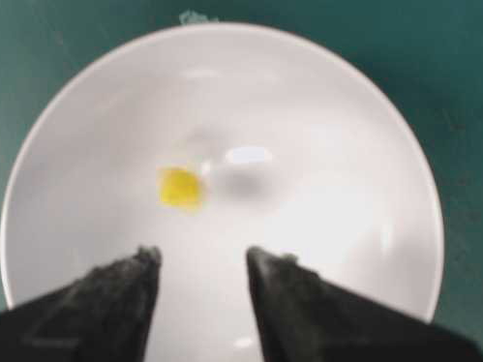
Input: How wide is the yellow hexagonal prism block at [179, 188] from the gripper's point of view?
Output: 0.018 m
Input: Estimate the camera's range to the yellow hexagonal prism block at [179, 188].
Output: 0.266 m
